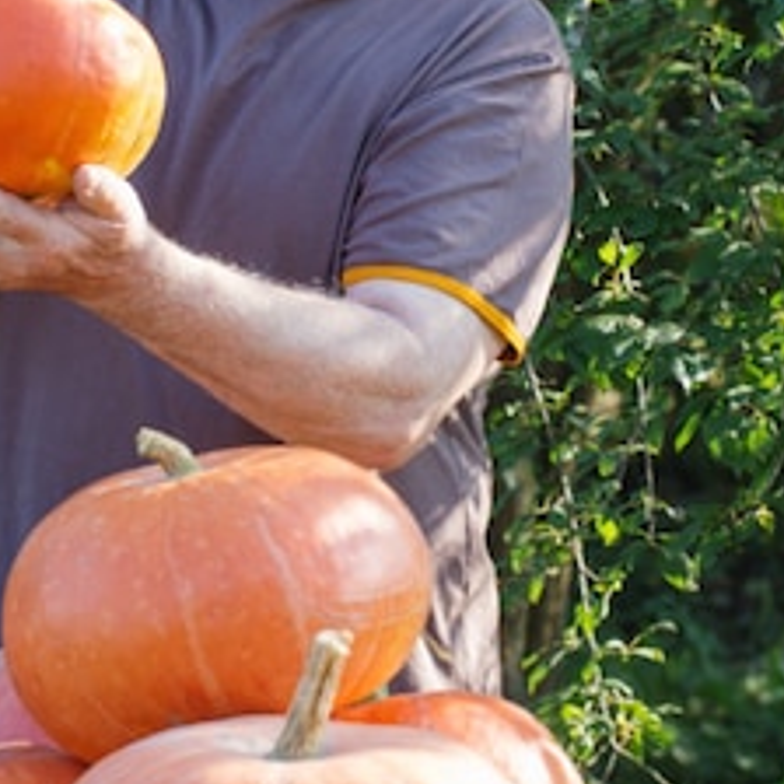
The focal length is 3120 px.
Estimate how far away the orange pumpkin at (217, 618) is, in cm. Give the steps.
Endpoints: (2, 596), (432, 596)
True span ≈ 29.7 cm
Apparent span = 432 − 2 = 430 px
Distance from the camera = focal length × true span / apparent span = 3120 × 29.7 / 430 = 215.5 cm
